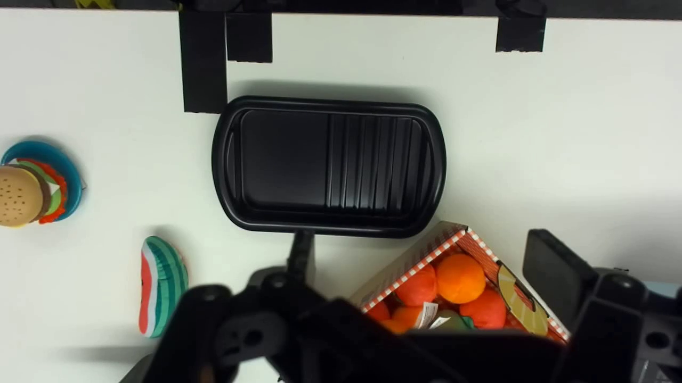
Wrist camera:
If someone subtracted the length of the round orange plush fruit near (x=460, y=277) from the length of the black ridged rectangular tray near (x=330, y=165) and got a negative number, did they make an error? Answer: Yes
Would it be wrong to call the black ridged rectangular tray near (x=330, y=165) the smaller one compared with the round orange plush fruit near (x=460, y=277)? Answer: Yes
